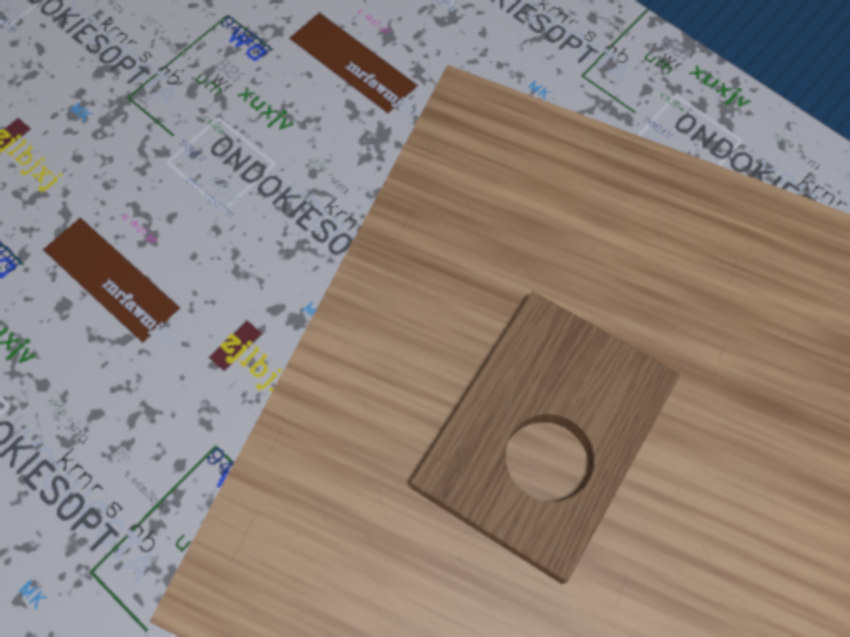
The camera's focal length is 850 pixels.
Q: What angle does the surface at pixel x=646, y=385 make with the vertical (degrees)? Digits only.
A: 90
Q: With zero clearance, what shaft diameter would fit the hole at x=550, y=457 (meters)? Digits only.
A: 0.04
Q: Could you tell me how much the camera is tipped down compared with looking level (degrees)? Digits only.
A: 69
